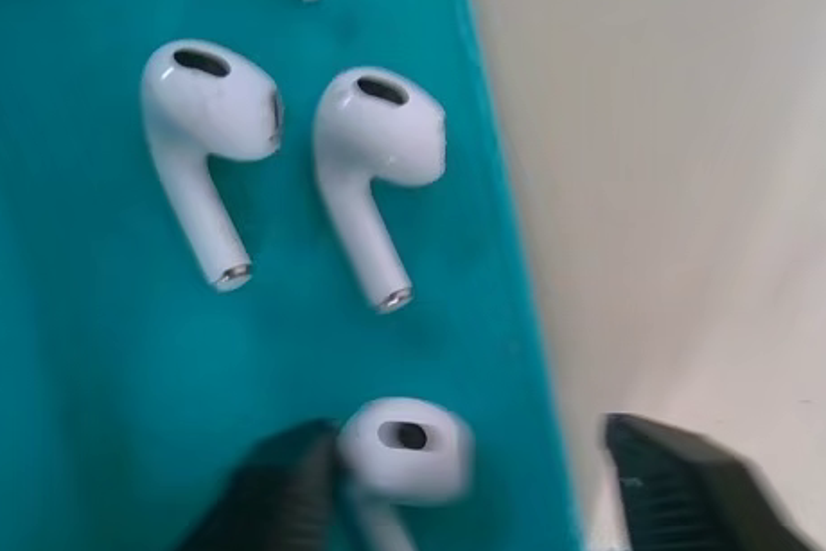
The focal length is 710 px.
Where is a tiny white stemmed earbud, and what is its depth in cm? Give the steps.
Pixel: (209, 103)
Endpoints: (212, 43), (212, 284)
Size in pixels = 284 - 43 = 241 px
Actual size ≈ 3.2 cm
Distance from the camera = focal length · actual size / size in pixels = 710 · 3.2 / 241 = 9.4 cm
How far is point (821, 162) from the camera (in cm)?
12.1
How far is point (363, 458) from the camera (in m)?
0.10
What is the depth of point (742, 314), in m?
0.12
